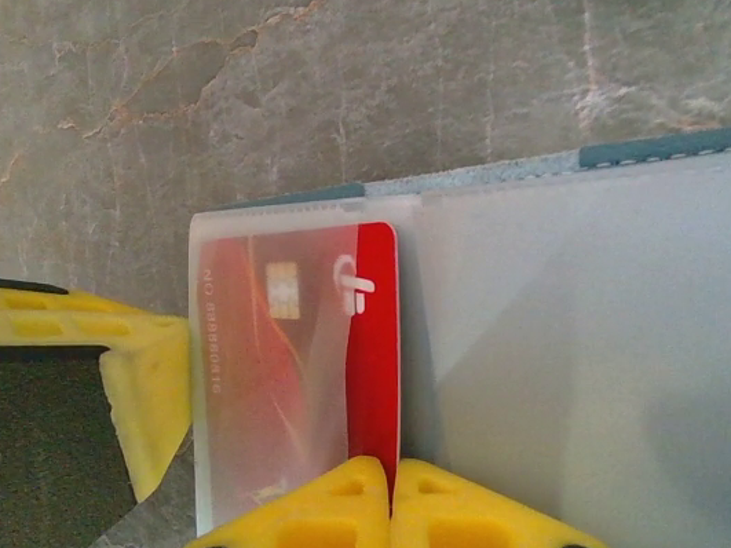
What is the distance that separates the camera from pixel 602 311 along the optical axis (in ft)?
0.249

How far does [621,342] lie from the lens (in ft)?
0.244

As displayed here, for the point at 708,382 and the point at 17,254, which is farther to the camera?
the point at 17,254

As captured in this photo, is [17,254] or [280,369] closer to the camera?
[280,369]

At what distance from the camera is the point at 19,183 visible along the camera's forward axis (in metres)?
0.238

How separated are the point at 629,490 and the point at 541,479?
1.3cm

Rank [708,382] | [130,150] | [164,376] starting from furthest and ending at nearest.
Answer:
1. [130,150]
2. [164,376]
3. [708,382]

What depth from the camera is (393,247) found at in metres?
0.088

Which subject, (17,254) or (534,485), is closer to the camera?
(534,485)

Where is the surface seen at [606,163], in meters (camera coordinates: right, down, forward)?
(0.035, -0.016, 0.076)

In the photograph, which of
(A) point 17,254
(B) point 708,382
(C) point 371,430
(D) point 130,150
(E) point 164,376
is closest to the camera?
(B) point 708,382

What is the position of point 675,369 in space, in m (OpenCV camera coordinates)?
(0.042, 0.013, 0.070)

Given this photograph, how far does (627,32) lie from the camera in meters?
0.074

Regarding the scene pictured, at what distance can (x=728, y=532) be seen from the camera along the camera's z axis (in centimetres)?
6.7

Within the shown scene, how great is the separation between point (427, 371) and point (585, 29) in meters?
0.060

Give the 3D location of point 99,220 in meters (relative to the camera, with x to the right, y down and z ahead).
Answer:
(-0.090, -0.018, 0.187)

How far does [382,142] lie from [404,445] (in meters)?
0.058

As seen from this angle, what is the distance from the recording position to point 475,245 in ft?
0.289

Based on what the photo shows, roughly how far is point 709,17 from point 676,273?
34 millimetres

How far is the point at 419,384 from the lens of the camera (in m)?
0.096

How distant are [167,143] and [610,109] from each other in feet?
0.403

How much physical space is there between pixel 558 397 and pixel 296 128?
79mm

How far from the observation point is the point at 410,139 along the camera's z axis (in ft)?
0.327
